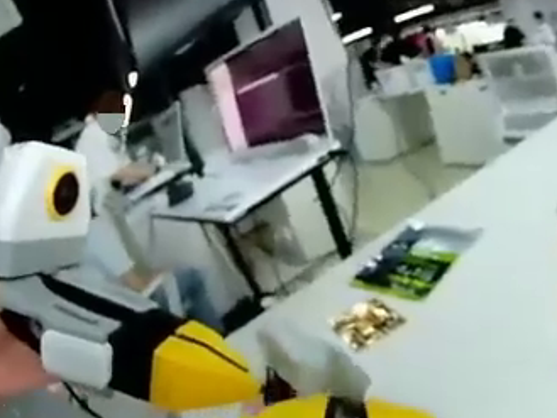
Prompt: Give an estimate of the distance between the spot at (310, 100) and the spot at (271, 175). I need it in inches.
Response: ~5.8 inches

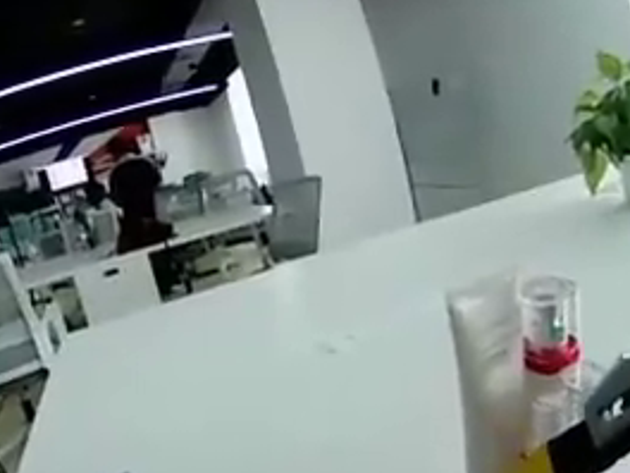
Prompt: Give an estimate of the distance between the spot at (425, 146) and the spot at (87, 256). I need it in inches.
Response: ~108.2 inches

